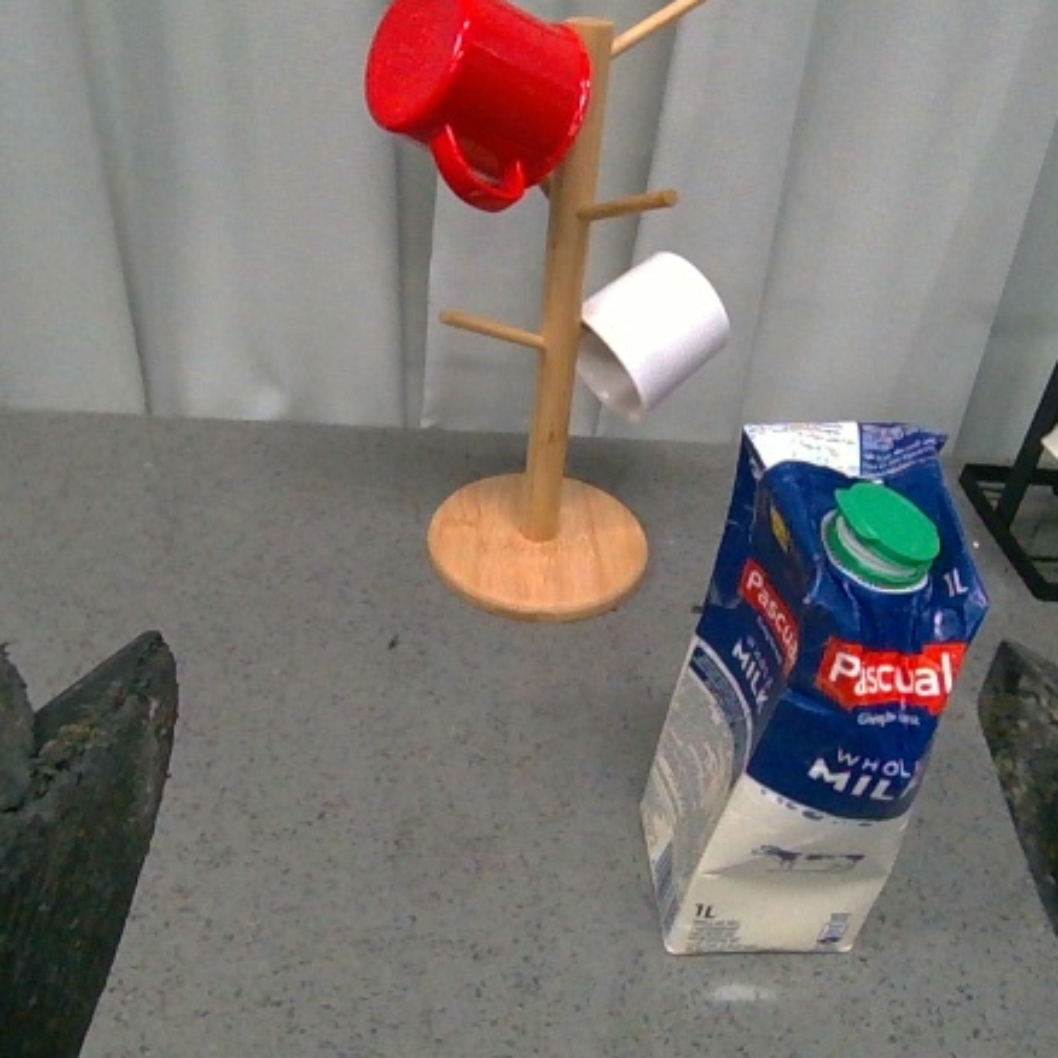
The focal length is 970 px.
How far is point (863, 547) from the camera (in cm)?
27.4
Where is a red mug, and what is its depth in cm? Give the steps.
Position in the image: (486, 80)
Edges: (373, 41), (572, 141)
Size in pixels = √((572 − 373)² + (141 − 41)²) = 223 px
Physical size ≈ 9.3 cm
Distance from the camera = focal length × physical size / size in pixels = 970 × 9.3 / 223 = 40.5 cm
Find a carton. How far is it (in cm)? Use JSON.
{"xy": [846, 605], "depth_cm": 27.2}
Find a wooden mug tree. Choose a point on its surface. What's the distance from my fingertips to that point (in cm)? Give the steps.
Where the fingertips would meet: at (578, 669), depth ≈ 10.2 cm
Wooden mug tree: at (535, 544), depth ≈ 57.1 cm
Ahead = object depth − fingertip depth = 57.1 − 10.2 = 46.9 cm
Right of the fingertips ≈ 2.2 cm
Down from the fingertips ≈ 1.1 cm
Straight-line distance = √(ahead² + right² + down²) = √(46.9² + 2.2² + 1.1²) = 47.0 cm
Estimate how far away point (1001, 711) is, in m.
0.097
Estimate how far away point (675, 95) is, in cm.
55.1
